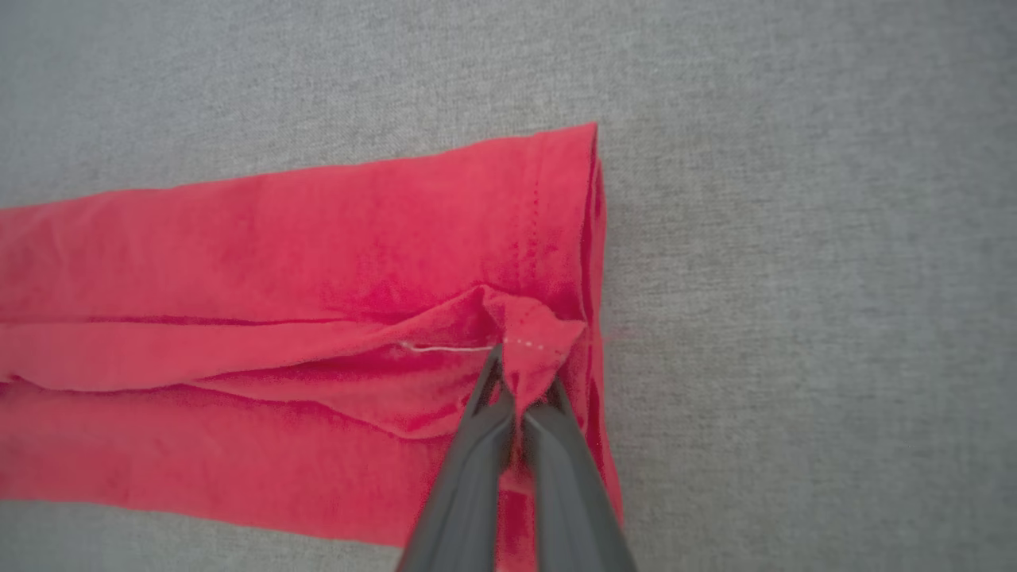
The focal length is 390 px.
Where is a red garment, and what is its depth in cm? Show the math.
Location: (227, 392)
Endpoints: (278, 173), (329, 537)
Span in pixels = √((329 - 278)² + (537 - 173)²) = 368 px
Actual span ≈ 11.7 cm
Distance = focal length · actual span / span in pixels = 390 · 11.7 / 368 = 12.4 cm
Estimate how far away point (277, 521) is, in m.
0.124
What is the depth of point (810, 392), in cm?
9.8
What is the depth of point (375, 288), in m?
0.112
